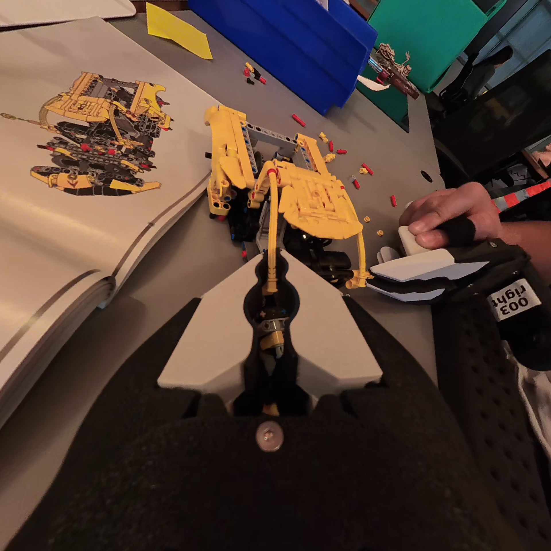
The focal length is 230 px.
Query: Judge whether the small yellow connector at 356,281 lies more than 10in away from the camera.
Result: nope
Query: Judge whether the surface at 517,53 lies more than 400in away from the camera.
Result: nope
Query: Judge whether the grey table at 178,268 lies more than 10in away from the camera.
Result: nope
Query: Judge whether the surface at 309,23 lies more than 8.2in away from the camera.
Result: yep
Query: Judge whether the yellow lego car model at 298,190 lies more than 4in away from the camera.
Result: yep
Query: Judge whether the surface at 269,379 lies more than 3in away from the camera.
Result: yep
